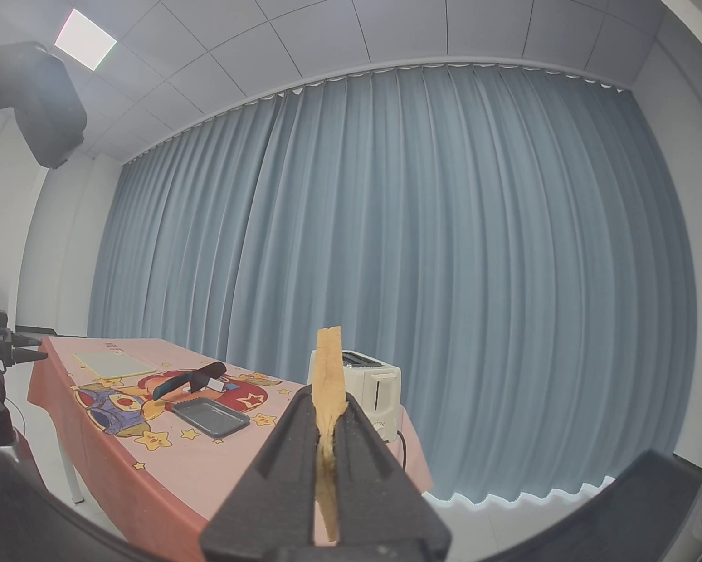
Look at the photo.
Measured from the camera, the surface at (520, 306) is 3 feet away.
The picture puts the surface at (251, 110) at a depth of 6 feet.
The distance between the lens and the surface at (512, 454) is 3 feet.
